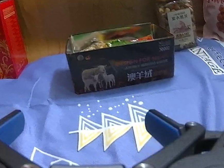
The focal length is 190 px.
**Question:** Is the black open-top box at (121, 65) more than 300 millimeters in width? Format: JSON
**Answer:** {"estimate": false}

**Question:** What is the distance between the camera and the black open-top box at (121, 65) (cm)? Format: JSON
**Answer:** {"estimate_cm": 34.5}

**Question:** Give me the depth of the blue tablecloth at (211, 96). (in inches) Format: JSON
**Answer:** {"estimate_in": 10.5}

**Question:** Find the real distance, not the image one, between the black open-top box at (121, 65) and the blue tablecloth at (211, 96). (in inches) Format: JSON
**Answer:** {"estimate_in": 6.8}

